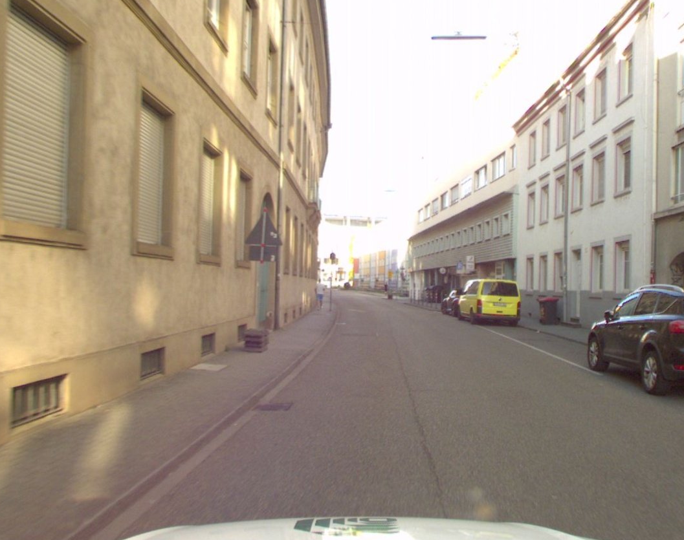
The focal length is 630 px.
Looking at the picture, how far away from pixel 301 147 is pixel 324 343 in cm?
1095

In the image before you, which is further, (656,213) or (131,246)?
(656,213)

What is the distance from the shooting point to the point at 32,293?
598cm

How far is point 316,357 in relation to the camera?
1327cm

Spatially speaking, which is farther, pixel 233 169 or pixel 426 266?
pixel 426 266

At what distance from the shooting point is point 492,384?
382 inches

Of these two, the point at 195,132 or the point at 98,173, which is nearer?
the point at 98,173

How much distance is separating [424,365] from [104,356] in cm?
628

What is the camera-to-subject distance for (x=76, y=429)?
6039 mm

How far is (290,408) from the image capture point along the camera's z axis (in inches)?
307

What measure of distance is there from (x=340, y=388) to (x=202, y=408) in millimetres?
2552

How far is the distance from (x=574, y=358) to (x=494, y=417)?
298 inches

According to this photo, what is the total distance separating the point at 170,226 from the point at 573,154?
754 inches

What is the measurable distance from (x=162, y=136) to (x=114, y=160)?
2.28m

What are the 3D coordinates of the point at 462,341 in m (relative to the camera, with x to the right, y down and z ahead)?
(3.30, 1.93, 17.29)

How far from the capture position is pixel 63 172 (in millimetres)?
6745

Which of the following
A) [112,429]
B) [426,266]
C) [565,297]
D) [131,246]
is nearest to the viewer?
[112,429]

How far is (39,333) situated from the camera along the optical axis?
605 centimetres

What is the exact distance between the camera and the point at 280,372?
1049 centimetres

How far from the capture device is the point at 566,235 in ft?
81.7

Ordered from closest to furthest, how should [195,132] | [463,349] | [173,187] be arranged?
[173,187], [195,132], [463,349]

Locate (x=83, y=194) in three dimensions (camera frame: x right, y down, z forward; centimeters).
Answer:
(-284, -81, 685)

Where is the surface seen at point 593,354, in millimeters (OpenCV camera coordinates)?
(4949, 1644, 12414)
